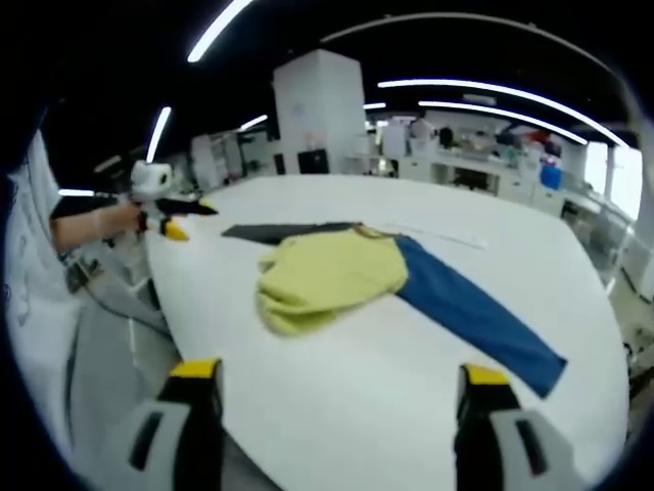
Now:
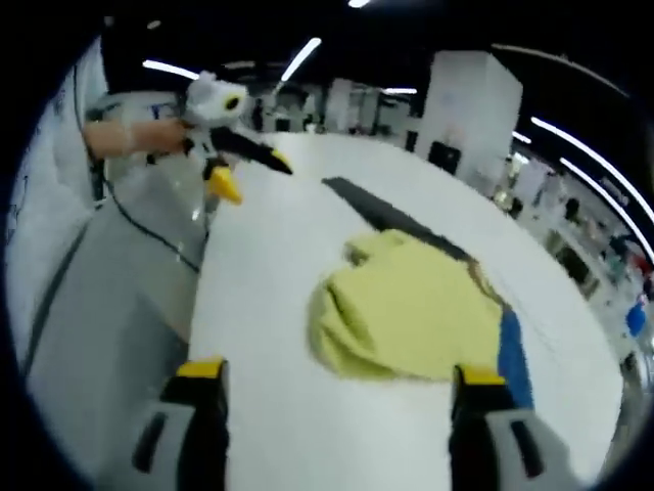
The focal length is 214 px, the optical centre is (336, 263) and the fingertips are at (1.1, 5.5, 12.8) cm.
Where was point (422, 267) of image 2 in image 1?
[317, 248]
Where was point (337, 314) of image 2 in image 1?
[273, 299]
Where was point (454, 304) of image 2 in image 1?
[353, 256]
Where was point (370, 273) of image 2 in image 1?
[282, 269]
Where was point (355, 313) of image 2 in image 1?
[285, 294]
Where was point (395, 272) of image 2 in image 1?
[298, 259]
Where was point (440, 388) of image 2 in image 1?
[374, 305]
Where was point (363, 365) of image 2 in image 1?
[310, 319]
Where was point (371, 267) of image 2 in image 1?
[281, 265]
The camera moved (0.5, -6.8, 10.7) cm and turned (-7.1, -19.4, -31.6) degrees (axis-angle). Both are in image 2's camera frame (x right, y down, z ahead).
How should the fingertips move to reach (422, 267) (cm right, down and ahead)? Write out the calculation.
Same point in image 1: (317, 248)
Lens distortion: small
With the camera's turn undone = (317, 248) rotated by (7.1, 19.4, 31.6) degrees = (406, 233)
Parallax in y = 233 - 267 = -34 px
Pixels from centre = 233 - 263 = -30 px
Depth = (focal length * move down - pixels from centre * move ahead) / parallax = (214 * (-6.8) - (-30) * 10.7) / (-34) = (-1455.2 - (-321)) / (-34) = -1134.2 / (-34) = 33.4 cm
Right of the camera ~ 14.2 cm
Down from the camera ~ 0.6 cm
Offset = (right, down, depth) - fingertips = (14.2, 0.6, 33.4) - (1.1, 5.5, 12.8) = (13.1, -4.9, 20.6) cm
Is that point where the fingertips would close? no
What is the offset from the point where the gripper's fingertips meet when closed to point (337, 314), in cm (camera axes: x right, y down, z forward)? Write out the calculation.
Same point in image 1: (273, 299)
Lens distortion: small
With the camera's turn undone = (273, 299) rotated by (7.1, 19.4, 31.6) degrees = (342, 255)
Parallax in y = 255 - 314 = -59 px
Pixels from centre = 255 - 263 = -8 px
Depth = (focal length * move down - pixels from centre * move ahead) / parallax = (214 * (-6.8) - (-8) * 10.7) / (-59) = (-1455.2 - (-85.6)) / (-59) = -1369.6 / (-59) = 23.2 cm
Right of the camera = (x - centre x) * depth / focal length = (337 - 336) * 23.2 / 214 = 0.1 cm
Down from the camera = (y - centre y) * depth / focal length = (314 - 263) * 23.2 / 214 = 5.5 cm
Offset = (right, down, depth) - fingertips = (0.1, 5.5, 23.2) - (1.1, 5.5, 12.8) = (-1.0, 0.0, 10.4) cm
Is that point where the fingertips would close? no
